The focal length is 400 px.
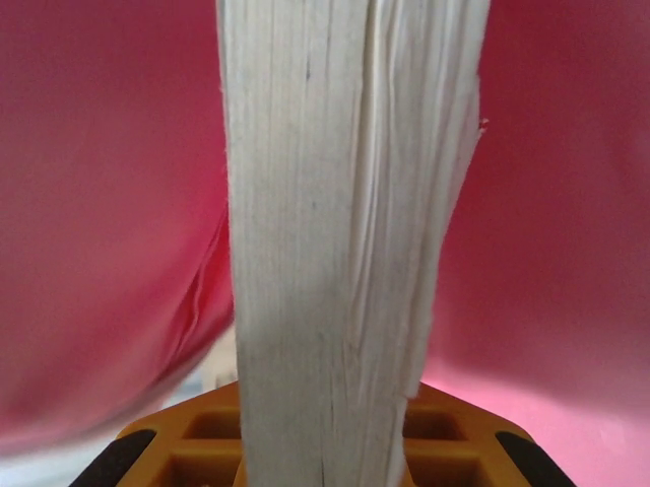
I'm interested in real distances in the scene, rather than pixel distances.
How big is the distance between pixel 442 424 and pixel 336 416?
26 mm

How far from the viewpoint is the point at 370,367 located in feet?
0.178

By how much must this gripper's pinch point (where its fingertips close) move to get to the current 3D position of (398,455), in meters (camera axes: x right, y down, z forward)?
(0.010, -0.004, -0.038)

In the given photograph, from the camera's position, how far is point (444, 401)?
0.241ft

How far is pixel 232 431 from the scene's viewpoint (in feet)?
0.241

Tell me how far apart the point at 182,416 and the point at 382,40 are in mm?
66

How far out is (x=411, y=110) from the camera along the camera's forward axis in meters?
0.049

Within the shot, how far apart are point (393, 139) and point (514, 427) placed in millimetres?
51

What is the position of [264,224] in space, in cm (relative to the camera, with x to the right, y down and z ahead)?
(-0.7, -0.2, 5.1)

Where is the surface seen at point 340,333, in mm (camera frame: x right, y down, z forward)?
(2, 12, 53)

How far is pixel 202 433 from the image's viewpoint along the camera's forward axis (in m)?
0.070

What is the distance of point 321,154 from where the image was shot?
49 millimetres

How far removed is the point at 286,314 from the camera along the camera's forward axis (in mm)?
53

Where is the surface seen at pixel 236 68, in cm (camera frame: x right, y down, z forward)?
(-1.0, -2.1, 4.8)

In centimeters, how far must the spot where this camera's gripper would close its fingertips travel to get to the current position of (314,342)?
4.5

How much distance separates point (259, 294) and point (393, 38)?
36 millimetres

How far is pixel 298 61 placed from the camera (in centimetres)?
4.7

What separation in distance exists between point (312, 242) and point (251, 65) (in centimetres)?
2.3

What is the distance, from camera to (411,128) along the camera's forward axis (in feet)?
0.163
